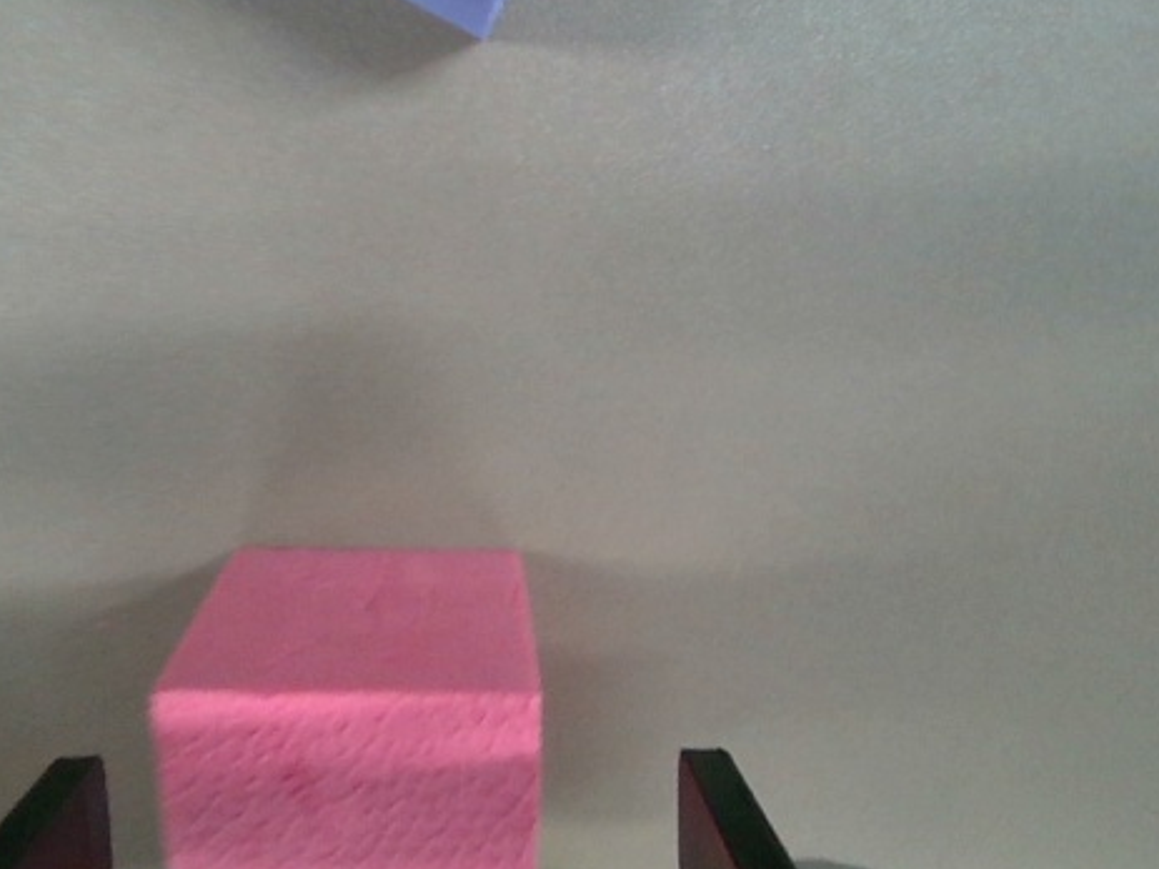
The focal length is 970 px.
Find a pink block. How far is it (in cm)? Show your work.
Location: (349, 694)
Endpoints: (161, 778), (539, 778)
Size in pixels = 539 - 161 = 378 px
True size ≈ 5.6 cm
Distance from the camera = focal length · true size / size in pixels = 970 · 5.6 / 378 = 14.4 cm
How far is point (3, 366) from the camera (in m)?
0.192
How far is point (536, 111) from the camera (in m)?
0.182
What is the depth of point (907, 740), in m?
0.214
